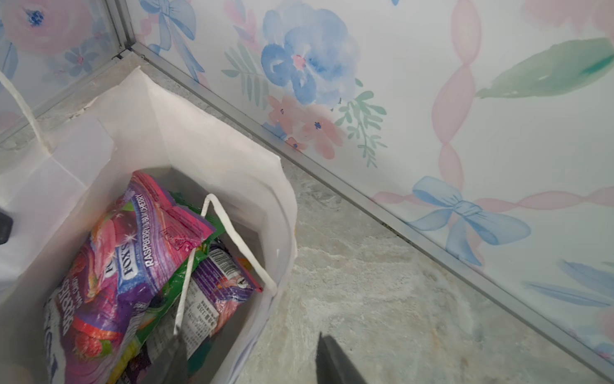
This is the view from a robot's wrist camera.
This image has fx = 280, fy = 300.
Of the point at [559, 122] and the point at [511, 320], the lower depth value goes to the point at [559, 122].
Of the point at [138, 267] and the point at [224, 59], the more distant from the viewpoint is the point at [224, 59].
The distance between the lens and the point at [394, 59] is 35.1 cm.
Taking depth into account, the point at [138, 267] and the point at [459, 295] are 46.0 cm apart.
